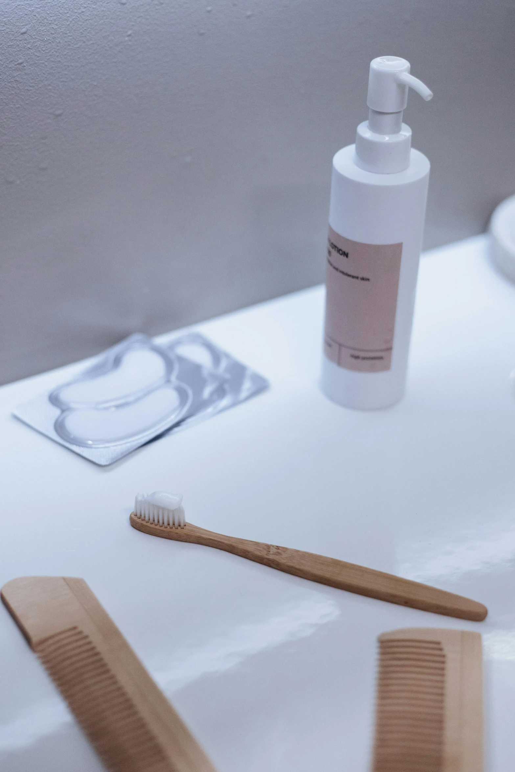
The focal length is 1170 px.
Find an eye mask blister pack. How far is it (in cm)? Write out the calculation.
Location: (139, 395)
Endpoints: (30, 425), (248, 367)
Size in the image = sqrt((248 - 30)^2 + (425 - 367)^2) = 226 px
Real size: about 13.2 cm
Distance from the camera = focal length * real size / size in the image = 1170 * 13.2 / 226 = 68.3 cm
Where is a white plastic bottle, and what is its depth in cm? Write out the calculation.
Location: (376, 248)
Endpoints: (361, 408), (391, 56)
Size in the image = sqrt((391 - 361)^2 + (408 - 56)^2) = 353 px
Real size: about 19.1 cm
Distance from the camera = focal length * real size / size in the image = 1170 * 19.1 / 353 = 63.3 cm
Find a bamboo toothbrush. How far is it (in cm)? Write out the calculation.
Location: (299, 562)
Endpoints: (133, 512), (485, 614)
Size in the image = sqrt((485 - 133)^2 + (614 - 512)^2) = 366 px
Real size: about 18.0 cm
Distance from the camera = focal length * real size / size in the image = 1170 * 18.0 / 366 = 57.5 cm
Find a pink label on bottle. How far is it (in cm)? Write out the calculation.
Location: (361, 303)
Endpoints: (360, 242), (360, 371)
Size in the image = 371 - 242 = 129 px
Real size: about 7.1 cm
Distance from the camera = focal length * real size / size in the image = 1170 * 7.1 / 129 = 64.4 cm
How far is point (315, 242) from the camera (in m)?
0.77
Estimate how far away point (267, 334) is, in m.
0.75
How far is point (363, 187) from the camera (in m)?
0.62
